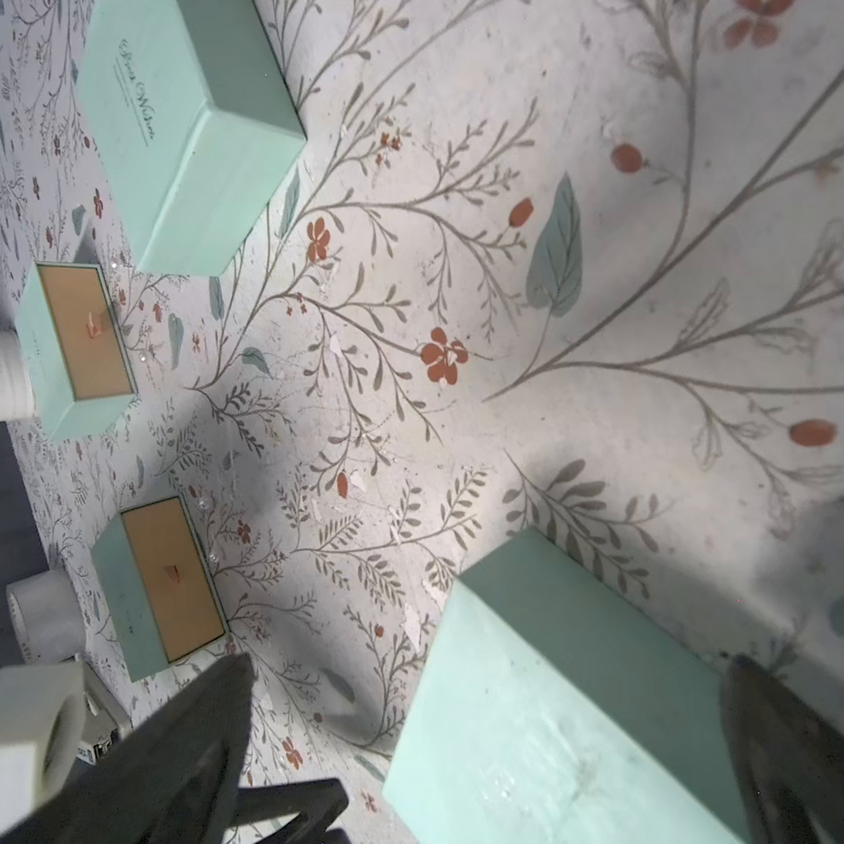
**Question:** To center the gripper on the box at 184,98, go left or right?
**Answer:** left

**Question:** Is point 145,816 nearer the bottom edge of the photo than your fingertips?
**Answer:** yes

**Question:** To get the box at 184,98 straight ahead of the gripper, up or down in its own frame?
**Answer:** up

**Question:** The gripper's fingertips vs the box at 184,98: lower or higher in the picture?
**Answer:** lower

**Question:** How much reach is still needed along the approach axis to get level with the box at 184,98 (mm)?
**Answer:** 128 millimeters

